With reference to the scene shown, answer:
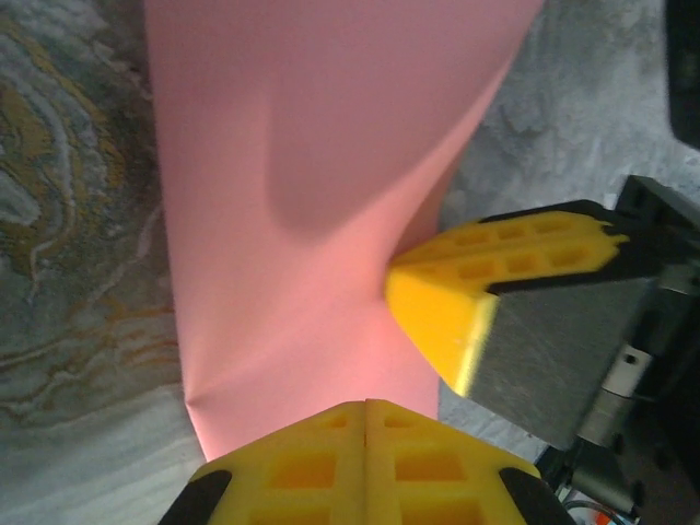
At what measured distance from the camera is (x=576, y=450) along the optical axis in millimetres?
385

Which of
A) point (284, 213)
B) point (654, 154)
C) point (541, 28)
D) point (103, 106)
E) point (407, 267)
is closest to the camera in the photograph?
point (103, 106)

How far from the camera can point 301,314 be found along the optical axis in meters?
0.118

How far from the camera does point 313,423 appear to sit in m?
0.079

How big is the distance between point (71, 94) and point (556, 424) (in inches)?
5.31

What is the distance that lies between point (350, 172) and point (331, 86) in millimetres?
22

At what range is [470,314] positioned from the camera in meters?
0.109

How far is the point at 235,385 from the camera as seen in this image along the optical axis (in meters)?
0.109

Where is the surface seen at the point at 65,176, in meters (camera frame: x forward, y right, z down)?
(0.071, -0.048, -0.014)

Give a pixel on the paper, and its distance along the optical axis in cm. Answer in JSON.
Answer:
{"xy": [305, 164], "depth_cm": 10.5}

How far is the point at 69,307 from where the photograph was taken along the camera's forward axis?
7.7 centimetres

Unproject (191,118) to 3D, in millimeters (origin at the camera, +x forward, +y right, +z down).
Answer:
(82, -32, -28)

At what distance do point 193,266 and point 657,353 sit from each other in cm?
12.0

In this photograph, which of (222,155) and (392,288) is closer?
(222,155)

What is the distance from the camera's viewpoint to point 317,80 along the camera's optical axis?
0.100 m

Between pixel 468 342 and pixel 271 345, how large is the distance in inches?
2.04

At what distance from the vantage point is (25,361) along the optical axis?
2.91 inches
